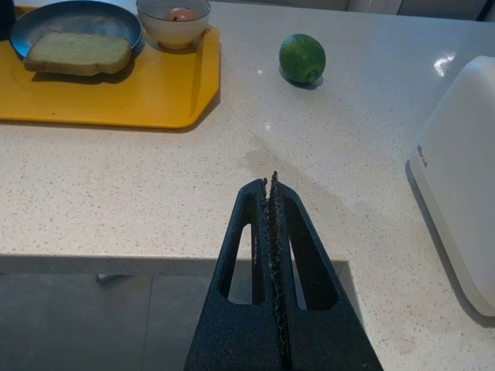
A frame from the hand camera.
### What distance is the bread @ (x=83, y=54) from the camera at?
About 20.9 in.

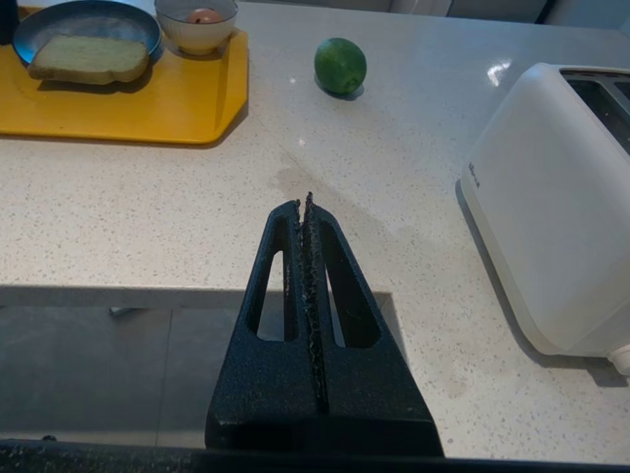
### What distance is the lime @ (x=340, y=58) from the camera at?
About 21.8 in.

